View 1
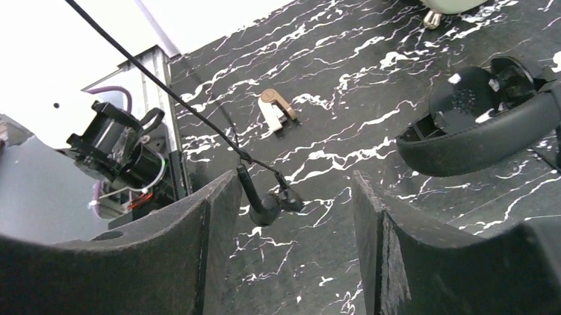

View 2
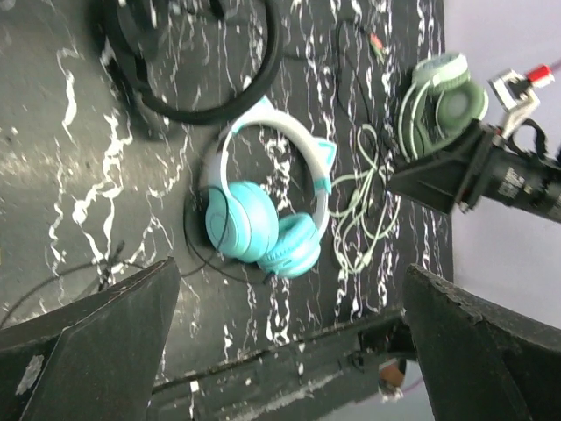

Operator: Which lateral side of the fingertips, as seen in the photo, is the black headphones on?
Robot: Left
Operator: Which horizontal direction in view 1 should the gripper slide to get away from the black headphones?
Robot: Left
